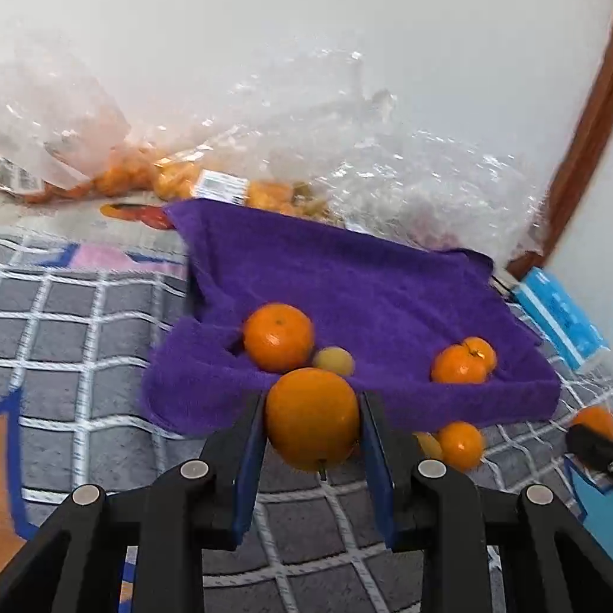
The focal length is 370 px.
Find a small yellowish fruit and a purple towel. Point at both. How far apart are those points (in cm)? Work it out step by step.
Small yellowish fruit: pixel (335, 360), depth ≈ 21.8 cm
Purple towel: pixel (384, 301), depth ≈ 34.1 cm
Difference across the image ≈ 6.7 cm
Depth difference = 34.1 − 21.8 = 12.3 cm
Distance = √(difference across the image² + depth difference²) = √(6.7² + 12.3²) = 14.0 cm
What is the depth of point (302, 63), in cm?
31.8
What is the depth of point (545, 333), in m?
0.417
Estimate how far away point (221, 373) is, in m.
0.161
